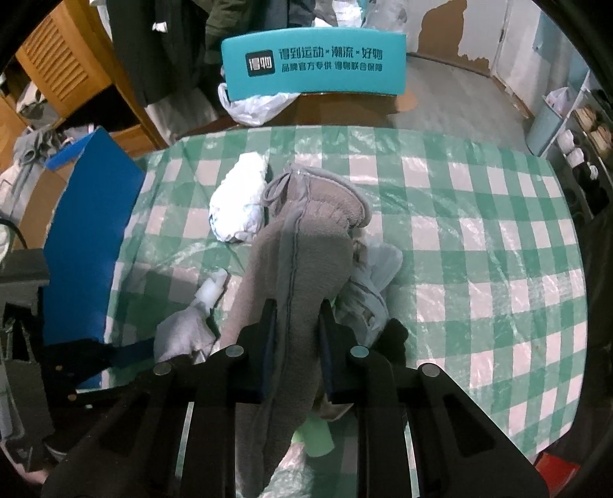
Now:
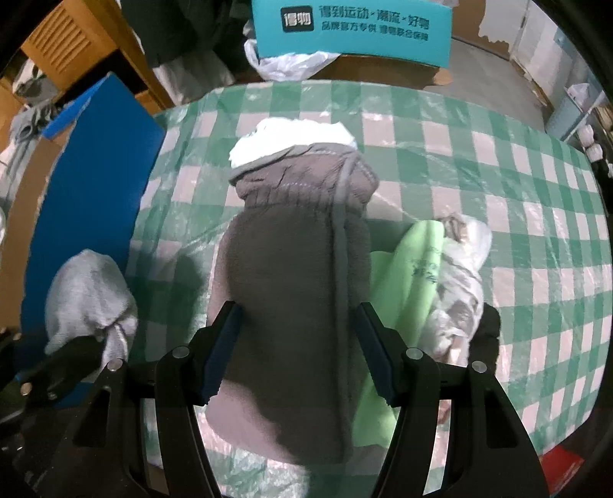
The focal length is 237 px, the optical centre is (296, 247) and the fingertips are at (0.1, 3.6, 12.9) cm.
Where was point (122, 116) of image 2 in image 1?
[109, 163]
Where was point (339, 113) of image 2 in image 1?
[276, 157]
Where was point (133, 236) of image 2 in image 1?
[118, 259]
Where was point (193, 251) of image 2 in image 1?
[158, 272]
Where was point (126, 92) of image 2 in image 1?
[112, 143]
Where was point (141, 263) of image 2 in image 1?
[122, 280]
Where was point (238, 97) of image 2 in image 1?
[198, 146]
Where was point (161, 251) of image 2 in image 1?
[136, 271]
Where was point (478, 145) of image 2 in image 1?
[408, 169]
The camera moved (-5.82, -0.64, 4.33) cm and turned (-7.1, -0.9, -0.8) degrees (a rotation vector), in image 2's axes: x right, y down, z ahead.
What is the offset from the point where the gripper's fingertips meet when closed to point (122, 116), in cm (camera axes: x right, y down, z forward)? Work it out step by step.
Same point in image 1: (109, 163)
Lens distortion: too large to triangulate
Depth ~ 15.7 cm
Right of the camera ~ -17.0 cm
Down from the camera ~ -12.9 cm
Offset = (right, down, depth) - fingertips = (-17.0, -12.9, 15.7) - (0.1, 3.6, 12.9) = (-17.1, -16.5, 2.8) cm
Between the fingers? no
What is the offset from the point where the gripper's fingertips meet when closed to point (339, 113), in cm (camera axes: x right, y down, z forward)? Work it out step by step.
Same point in image 1: (276, 157)
Lens distortion: too large to triangulate
Depth ~ 19.4 cm
Right of the camera ~ 4.0 cm
Down from the camera ~ -12.6 cm
Offset = (right, down, depth) - fingertips = (4.0, -12.6, 19.4) - (0.1, 3.6, 12.9) = (3.9, -16.2, 6.5) cm
Between the fingers? no
